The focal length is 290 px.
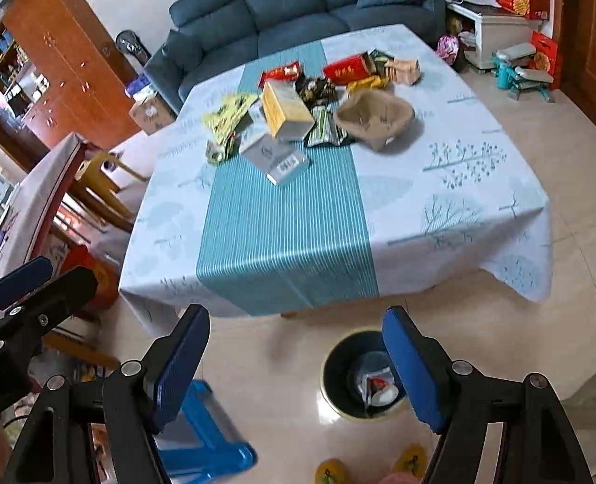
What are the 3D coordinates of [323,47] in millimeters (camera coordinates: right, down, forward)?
(68, -518, 642)

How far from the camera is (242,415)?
0.875m

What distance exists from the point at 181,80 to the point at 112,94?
943 millimetres

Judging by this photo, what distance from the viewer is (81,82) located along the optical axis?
5.683ft

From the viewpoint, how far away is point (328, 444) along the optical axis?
0.751m

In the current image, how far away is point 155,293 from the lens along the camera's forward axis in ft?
1.470

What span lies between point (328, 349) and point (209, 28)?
2.252 metres

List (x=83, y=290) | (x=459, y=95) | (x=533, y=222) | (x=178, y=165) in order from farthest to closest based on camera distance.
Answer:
(x=178, y=165) → (x=459, y=95) → (x=533, y=222) → (x=83, y=290)

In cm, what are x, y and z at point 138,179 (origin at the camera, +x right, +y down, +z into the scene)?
(-114.7, -44.9, 181.2)

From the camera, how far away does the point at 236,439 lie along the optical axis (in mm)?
831

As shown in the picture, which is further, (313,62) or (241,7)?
(241,7)

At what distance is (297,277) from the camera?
40.0 cm

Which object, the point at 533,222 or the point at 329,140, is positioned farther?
the point at 329,140

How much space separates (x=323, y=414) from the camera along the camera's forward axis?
808 millimetres

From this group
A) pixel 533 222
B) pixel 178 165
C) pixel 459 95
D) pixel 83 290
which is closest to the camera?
pixel 83 290

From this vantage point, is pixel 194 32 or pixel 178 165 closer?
pixel 178 165

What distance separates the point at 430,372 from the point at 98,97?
9.705 feet

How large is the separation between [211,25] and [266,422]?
246.2cm

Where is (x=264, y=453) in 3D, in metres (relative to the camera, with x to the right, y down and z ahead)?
(-0.112, 0.724, 0.783)

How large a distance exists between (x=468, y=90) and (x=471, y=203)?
0.883ft

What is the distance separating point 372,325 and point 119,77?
8.690 ft

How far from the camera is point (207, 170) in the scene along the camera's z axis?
1.645 feet

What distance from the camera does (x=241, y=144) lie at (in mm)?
501
